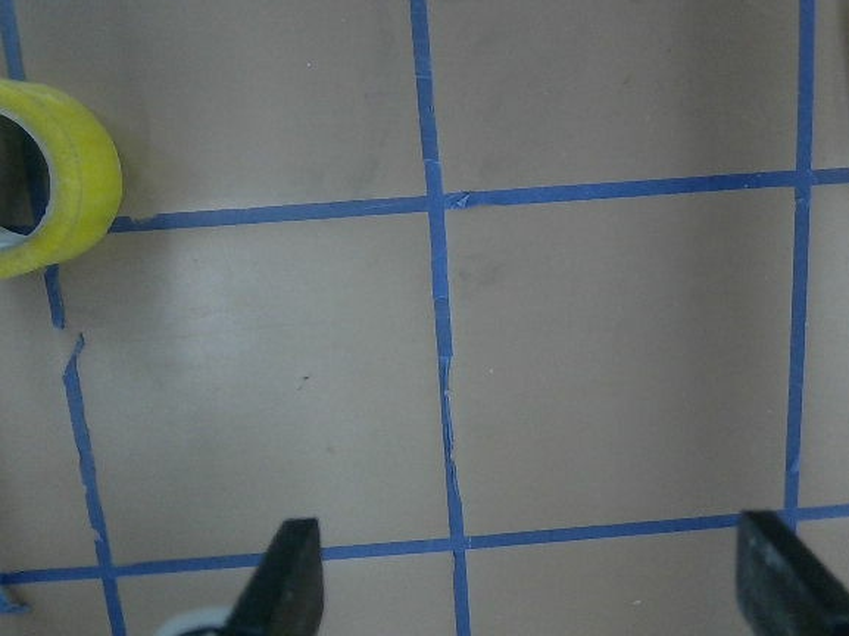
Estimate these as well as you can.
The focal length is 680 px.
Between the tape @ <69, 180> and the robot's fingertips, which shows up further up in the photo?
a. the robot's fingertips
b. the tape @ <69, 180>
b.
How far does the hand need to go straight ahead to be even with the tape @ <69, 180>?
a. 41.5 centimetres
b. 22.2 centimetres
b.
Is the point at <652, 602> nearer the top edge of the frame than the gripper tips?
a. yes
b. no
b.
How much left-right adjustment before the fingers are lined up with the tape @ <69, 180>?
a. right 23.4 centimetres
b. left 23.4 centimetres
b.
